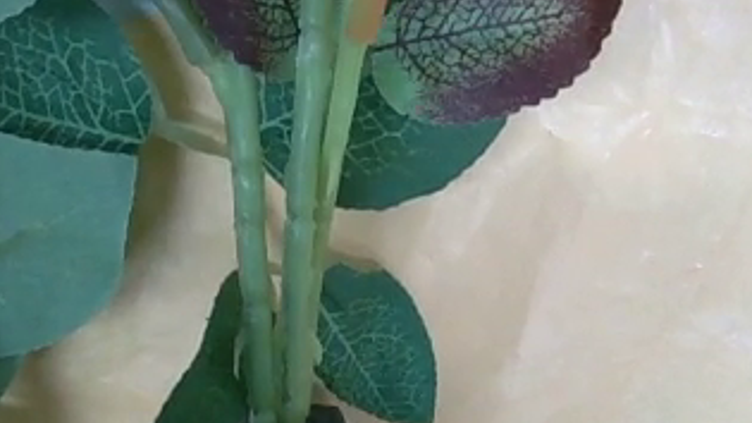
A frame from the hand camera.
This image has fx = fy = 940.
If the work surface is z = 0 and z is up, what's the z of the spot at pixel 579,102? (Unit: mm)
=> 0 millimetres
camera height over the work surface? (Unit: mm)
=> 133 millimetres
